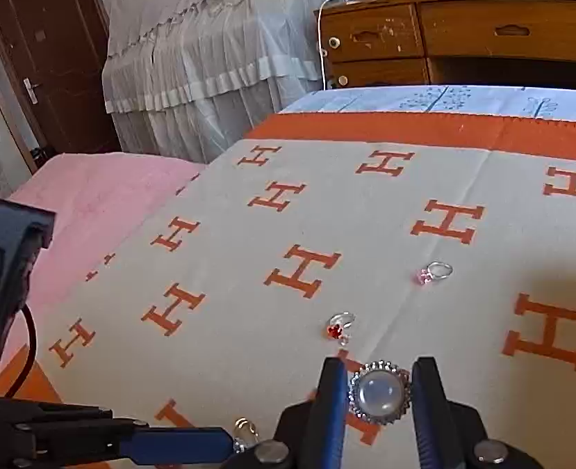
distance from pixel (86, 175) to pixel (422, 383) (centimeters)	138
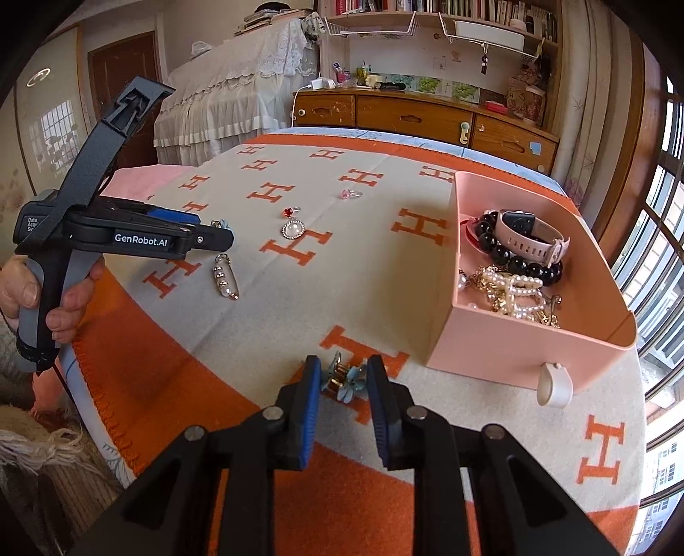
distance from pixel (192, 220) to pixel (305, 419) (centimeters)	22
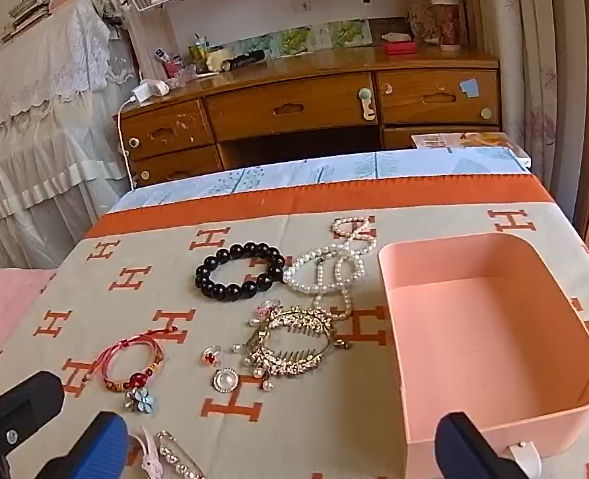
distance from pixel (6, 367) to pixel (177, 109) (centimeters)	98
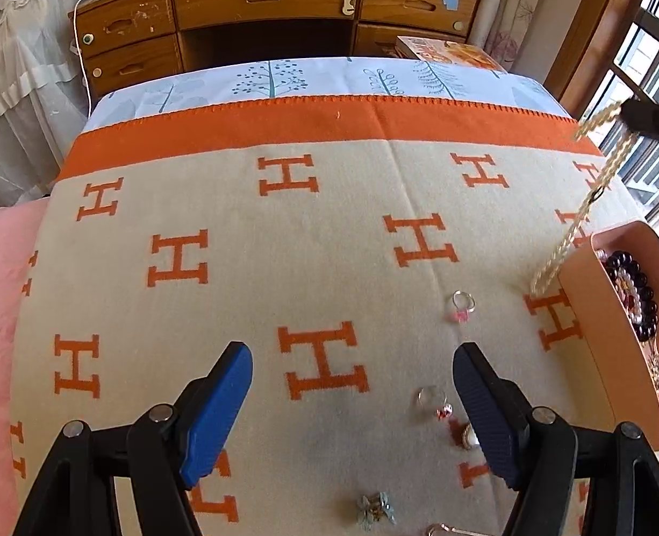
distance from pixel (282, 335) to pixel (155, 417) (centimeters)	12
